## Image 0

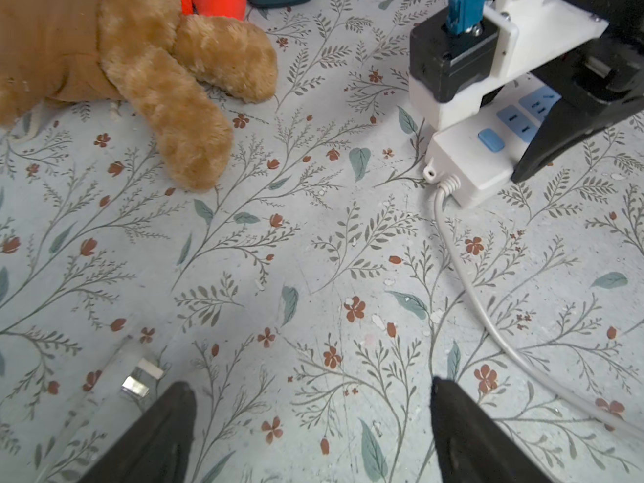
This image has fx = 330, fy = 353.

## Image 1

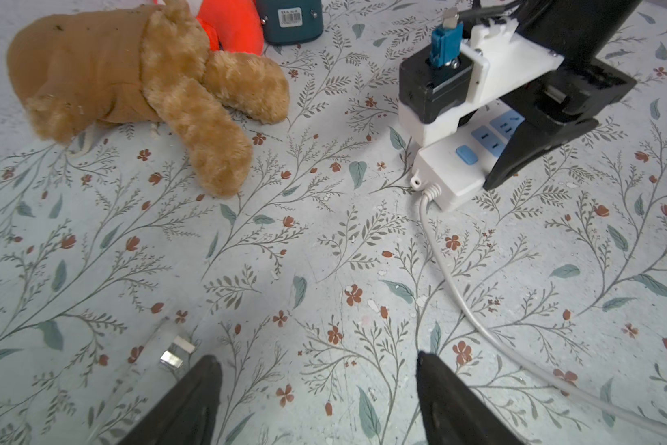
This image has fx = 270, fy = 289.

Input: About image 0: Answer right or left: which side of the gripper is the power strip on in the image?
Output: right
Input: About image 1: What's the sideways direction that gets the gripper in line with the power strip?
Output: right
